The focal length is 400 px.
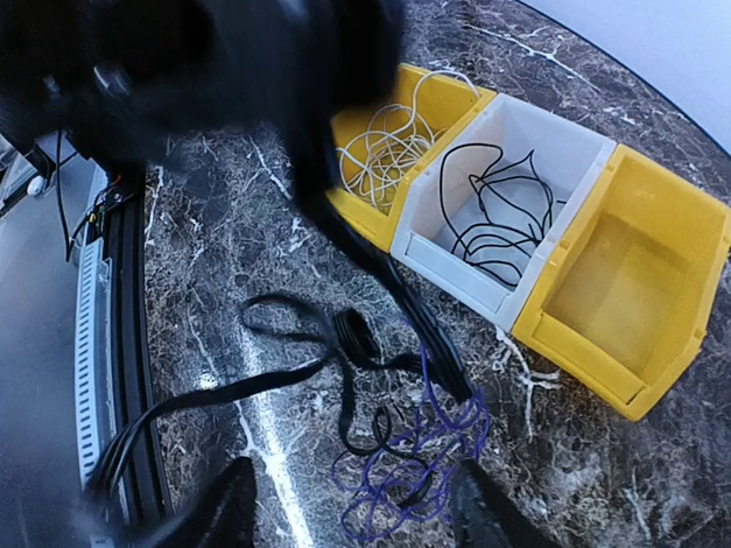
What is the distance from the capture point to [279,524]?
0.892 feet

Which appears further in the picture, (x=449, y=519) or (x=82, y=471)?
(x=82, y=471)

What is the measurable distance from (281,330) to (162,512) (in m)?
0.212

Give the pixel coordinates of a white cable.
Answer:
[392, 139]

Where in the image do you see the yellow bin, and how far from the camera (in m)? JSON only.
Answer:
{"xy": [362, 203], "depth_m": 0.351}

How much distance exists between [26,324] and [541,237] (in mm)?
701

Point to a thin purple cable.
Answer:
(422, 472)

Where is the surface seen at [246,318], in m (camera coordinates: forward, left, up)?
(0.373, 0.115, -0.043)

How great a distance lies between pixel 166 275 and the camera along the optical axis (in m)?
0.428

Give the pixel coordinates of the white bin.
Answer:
(451, 255)

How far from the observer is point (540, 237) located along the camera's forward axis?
0.341 meters

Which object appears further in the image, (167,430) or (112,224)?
(112,224)

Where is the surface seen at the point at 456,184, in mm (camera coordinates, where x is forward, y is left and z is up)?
(342, -81, 79)

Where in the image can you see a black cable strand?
(392, 286)

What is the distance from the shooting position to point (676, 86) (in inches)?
15.24

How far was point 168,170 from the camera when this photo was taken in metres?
0.533

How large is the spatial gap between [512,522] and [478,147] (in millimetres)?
326

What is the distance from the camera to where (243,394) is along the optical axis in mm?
335

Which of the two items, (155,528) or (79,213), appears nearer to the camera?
(155,528)

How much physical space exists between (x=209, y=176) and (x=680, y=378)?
571 mm

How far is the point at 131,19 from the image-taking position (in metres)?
0.059

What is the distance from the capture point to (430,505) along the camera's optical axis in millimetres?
258
